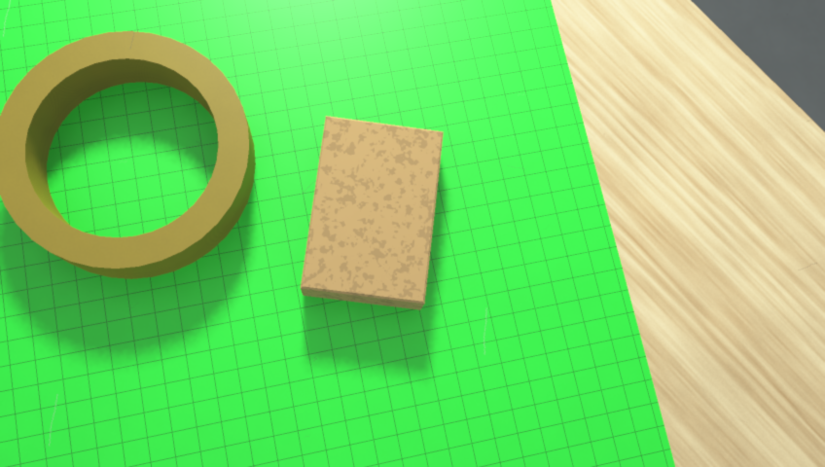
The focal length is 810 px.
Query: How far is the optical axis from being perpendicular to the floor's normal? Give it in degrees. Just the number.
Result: 76
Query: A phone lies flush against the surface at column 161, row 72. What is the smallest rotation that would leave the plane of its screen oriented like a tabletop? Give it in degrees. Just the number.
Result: 90
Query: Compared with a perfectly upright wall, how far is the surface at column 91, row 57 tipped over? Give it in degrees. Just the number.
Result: 89
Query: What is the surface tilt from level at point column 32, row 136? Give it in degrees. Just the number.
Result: 90
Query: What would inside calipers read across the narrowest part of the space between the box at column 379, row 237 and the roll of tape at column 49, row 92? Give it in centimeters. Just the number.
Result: 2.8
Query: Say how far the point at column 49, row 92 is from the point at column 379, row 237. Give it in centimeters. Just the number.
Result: 14.7
